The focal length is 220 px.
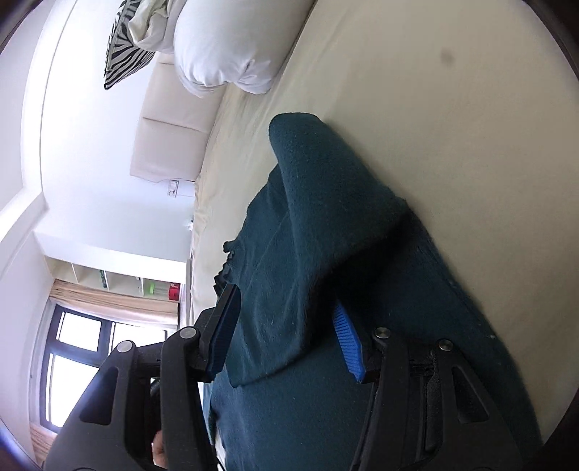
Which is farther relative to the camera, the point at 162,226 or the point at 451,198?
the point at 162,226

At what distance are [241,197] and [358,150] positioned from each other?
273 mm

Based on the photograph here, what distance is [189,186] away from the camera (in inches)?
79.45

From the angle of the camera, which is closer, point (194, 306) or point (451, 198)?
point (451, 198)

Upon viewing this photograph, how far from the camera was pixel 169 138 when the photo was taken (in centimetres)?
147.6

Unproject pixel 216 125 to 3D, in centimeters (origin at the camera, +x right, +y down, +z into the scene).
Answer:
(-41.4, -66.9, 123.8)

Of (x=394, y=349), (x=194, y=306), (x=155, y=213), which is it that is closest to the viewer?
(x=394, y=349)

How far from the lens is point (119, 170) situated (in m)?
1.661

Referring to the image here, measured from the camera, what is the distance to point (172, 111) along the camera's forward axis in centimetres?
131.3

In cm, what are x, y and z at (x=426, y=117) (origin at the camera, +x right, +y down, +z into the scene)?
(7.8, -6.4, 9.3)

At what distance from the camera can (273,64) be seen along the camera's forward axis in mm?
311

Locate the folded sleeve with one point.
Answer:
[318, 202]

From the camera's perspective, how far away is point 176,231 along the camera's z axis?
2.140 m

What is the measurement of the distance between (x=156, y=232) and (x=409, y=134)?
236.2cm

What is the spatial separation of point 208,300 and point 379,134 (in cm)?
51.9

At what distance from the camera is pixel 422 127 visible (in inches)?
3.76

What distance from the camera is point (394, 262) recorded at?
0.104 m

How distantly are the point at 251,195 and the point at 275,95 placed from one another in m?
0.168
